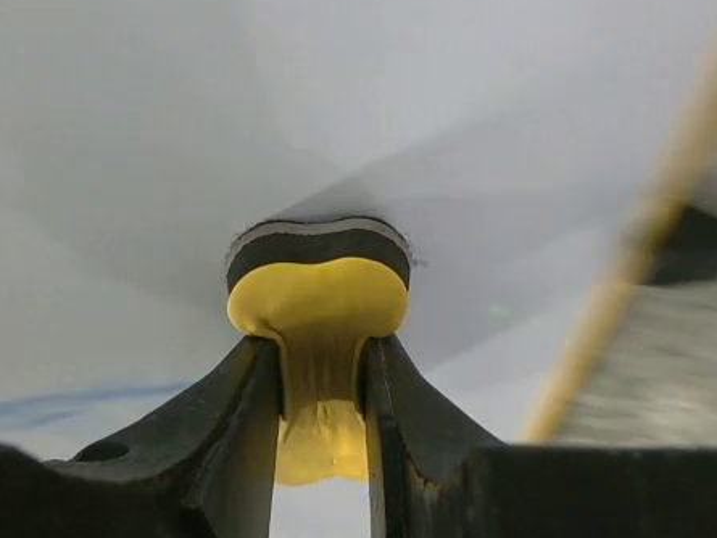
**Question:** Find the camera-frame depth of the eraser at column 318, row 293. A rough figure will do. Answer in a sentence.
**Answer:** The camera sees the eraser at column 318, row 293 at a depth of 0.12 metres.

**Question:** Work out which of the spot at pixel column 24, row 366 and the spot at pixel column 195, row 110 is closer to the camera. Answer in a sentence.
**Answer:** The spot at pixel column 24, row 366 and the spot at pixel column 195, row 110 differ in depth, and the closer of them is the spot at pixel column 195, row 110.

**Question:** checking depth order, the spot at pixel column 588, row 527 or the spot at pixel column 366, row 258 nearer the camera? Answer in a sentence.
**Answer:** In the comparison between the spot at pixel column 588, row 527 and the spot at pixel column 366, row 258, the closer to the camera is the spot at pixel column 588, row 527.

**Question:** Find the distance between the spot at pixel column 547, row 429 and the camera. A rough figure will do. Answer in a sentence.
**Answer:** The photo places the spot at pixel column 547, row 429 at a depth of 0.25 metres.

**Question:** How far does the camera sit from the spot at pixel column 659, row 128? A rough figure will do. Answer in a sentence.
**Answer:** The distance between the camera and the spot at pixel column 659, row 128 comes out to 0.16 metres.

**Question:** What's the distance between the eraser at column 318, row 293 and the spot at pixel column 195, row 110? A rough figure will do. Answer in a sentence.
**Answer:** The Euclidean distance from the eraser at column 318, row 293 to the spot at pixel column 195, row 110 measures 0.04 metres.

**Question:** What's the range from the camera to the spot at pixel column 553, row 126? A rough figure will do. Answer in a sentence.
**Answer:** The distance from the camera to the spot at pixel column 553, row 126 is 0.15 metres.

